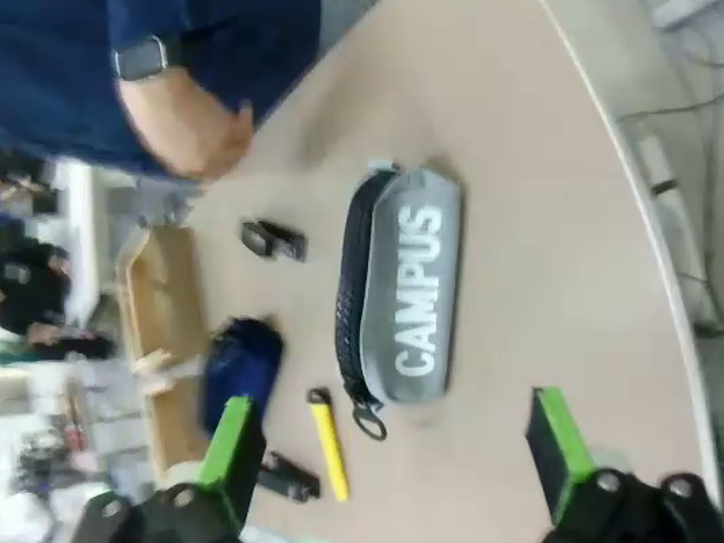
Could you estimate how far the spot at [156, 386] is from the camera? Approximately 854 mm
When you look at this picture and think about how far things are from the camera, which would you say is nearer, the yellow knife at [328, 444] or the spot at [90, 428]? The yellow knife at [328, 444]
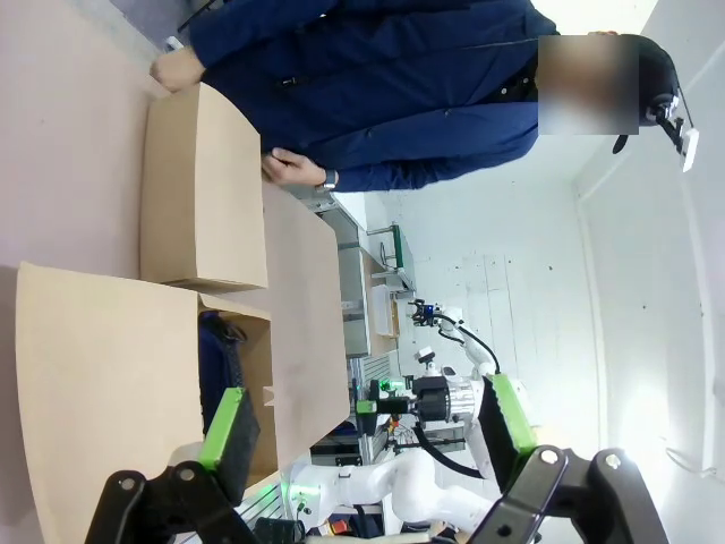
Could you estimate how far the pouch at [219, 359] is from the camera? Approximately 446 mm
When you look at this picture and think about how far things are from the camera, which would you say is nearer, the spot at [711, 291] or the spot at [85, 32]? The spot at [85, 32]
